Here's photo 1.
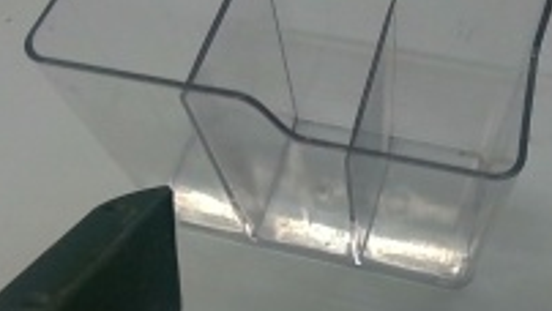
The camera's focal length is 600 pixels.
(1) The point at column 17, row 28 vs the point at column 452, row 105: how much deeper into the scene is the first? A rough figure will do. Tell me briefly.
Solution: Something like 100 mm.
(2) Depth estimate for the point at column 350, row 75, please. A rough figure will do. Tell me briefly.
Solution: 227 mm from the camera.
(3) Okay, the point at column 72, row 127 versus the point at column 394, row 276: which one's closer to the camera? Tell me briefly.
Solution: The nearer one is the point at column 394, row 276.
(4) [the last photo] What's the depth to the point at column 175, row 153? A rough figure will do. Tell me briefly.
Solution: 186 mm.
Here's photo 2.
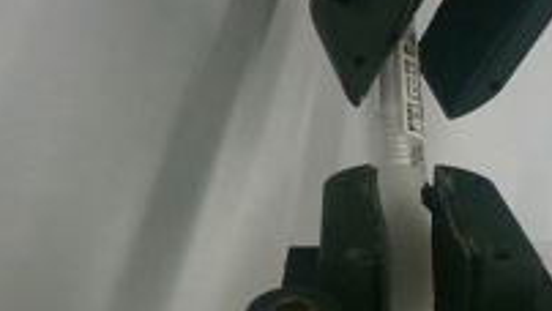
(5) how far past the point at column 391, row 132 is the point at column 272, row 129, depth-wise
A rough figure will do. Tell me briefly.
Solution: My estimate is 62 mm.
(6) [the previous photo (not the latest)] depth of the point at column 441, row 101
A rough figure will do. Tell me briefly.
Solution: That's 219 mm.
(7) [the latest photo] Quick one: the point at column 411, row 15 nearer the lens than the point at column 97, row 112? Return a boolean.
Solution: true
